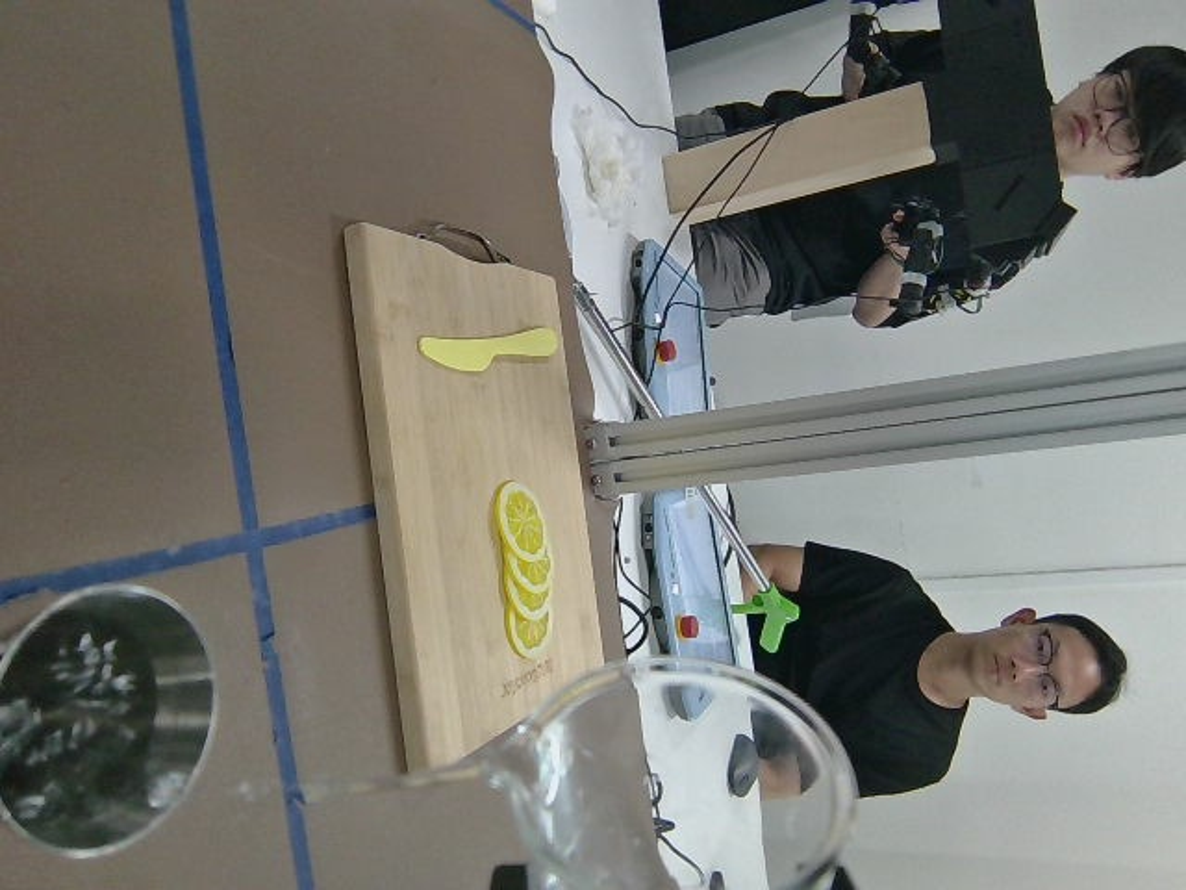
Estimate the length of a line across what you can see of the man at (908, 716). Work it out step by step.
True size ~ 37.2 cm
Edges: (886, 793), (939, 610)
Size in the image = sqrt((939 - 886)**2 + (793 - 610)**2) = 191 px
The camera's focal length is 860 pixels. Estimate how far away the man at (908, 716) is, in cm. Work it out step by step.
Distance from the camera = focal length * true size / size in the image = 860 * 37.2 / 191 = 167.5 cm
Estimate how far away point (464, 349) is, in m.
0.579
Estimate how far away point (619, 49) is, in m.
1.255
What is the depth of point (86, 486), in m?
0.355
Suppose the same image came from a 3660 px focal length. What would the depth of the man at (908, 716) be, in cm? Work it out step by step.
Distance from the camera = focal length * true size / size in the image = 3660 * 37.2 / 191 = 712.8 cm
